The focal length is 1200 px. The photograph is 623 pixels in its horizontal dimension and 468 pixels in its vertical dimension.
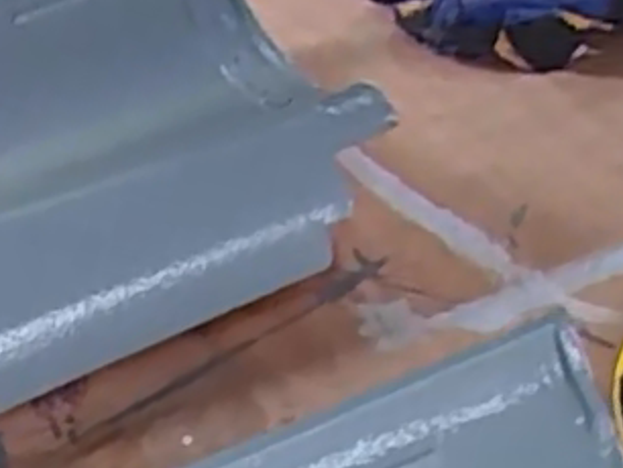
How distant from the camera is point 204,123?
2.237ft

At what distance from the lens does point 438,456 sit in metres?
0.454

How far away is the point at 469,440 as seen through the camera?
454 millimetres

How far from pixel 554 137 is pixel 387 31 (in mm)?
151

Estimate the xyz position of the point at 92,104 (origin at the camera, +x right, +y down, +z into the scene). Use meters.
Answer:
(-0.128, -0.075, 0.701)

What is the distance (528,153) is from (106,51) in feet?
0.846

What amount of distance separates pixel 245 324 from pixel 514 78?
0.898 feet

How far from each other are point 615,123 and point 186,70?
10.18 inches

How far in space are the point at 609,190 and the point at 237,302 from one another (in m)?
0.218

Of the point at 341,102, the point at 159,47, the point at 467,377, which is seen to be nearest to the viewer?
the point at 467,377

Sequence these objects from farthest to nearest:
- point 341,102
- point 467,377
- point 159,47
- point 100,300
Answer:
point 159,47 > point 341,102 > point 100,300 > point 467,377

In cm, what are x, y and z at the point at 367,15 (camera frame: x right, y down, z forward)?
(3.8, -15.1, 84.7)

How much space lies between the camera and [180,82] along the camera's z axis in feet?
2.345

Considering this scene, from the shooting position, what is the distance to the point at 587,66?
75.7 centimetres

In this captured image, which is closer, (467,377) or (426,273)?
(467,377)

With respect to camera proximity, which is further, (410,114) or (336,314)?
(410,114)

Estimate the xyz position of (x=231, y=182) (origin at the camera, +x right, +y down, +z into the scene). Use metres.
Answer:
(-0.043, -0.027, 0.637)

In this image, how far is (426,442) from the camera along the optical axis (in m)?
0.453

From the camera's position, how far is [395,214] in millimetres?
654

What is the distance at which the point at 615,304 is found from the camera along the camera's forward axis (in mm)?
594

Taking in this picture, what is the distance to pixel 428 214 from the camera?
659mm

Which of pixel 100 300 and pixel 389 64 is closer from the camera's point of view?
pixel 100 300

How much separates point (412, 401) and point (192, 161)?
245 millimetres
